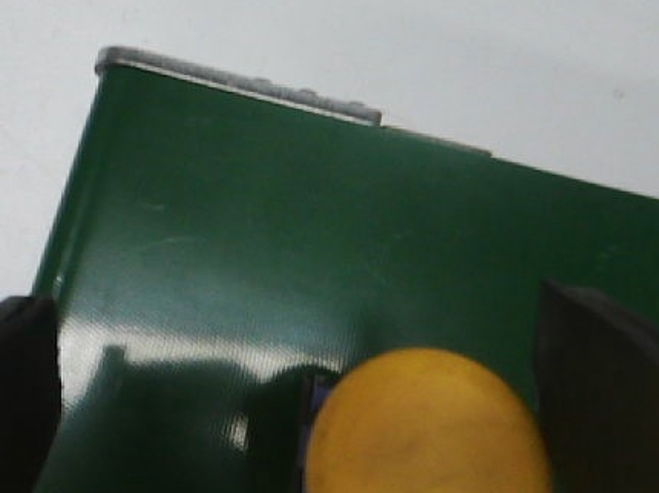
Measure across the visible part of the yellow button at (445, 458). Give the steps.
Actual size: about 3.4 cm
Edge pixels: (304, 458), (547, 458)
Size in the image = 547 - 304 = 243 px
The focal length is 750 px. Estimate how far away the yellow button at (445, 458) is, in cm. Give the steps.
Distance from the camera = focal length * actual size / size in the image = 750 * 3.4 / 243 = 10.5 cm
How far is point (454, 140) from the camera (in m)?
0.284
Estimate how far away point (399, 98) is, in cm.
28.5
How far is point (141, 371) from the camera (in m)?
0.184
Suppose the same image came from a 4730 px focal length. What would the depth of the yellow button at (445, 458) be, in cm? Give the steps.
Distance from the camera = focal length * actual size / size in the image = 4730 * 3.4 / 243 = 66.2 cm
